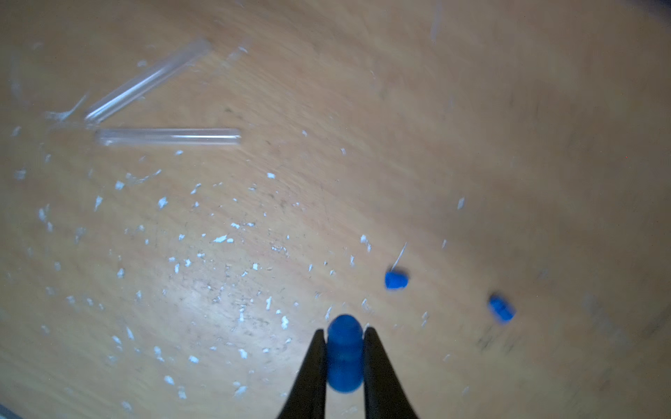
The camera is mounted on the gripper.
width across the blue stopper (inches) = 0.5
